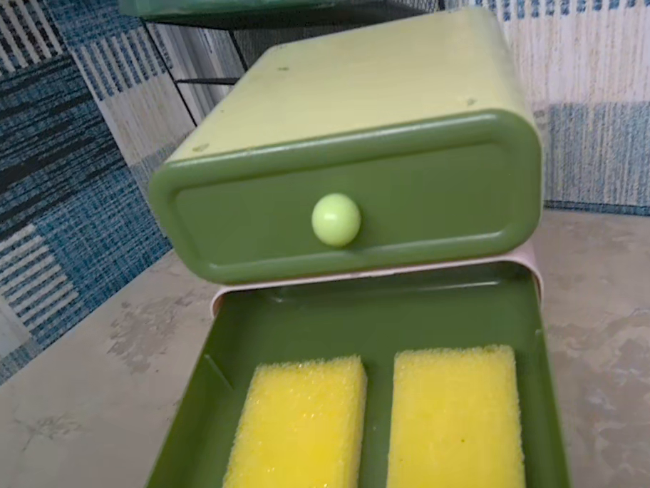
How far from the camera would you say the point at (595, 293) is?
About 412 millimetres from the camera.
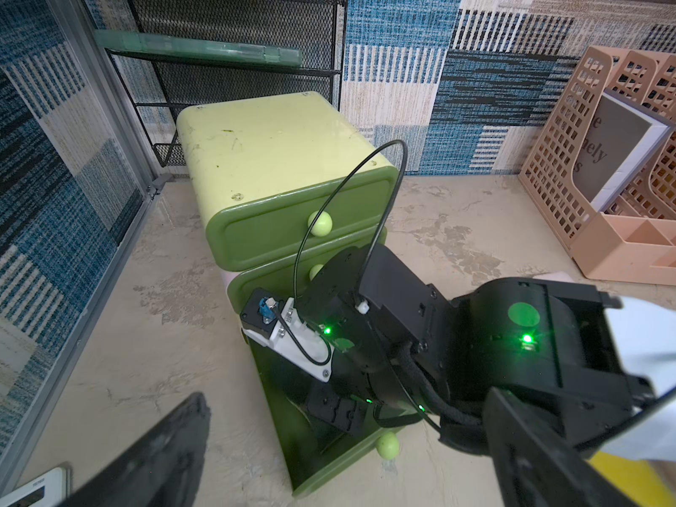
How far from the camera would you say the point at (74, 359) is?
About 388 millimetres from the camera.
